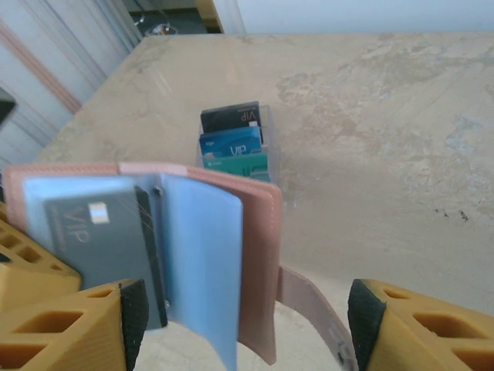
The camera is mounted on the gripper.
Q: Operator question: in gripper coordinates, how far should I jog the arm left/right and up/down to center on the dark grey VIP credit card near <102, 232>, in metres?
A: left 0.079 m, down 0.025 m
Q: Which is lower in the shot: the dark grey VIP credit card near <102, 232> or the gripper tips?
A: the gripper tips
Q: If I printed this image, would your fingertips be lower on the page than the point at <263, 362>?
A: no
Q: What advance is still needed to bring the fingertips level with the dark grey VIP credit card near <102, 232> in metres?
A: about 0.065 m
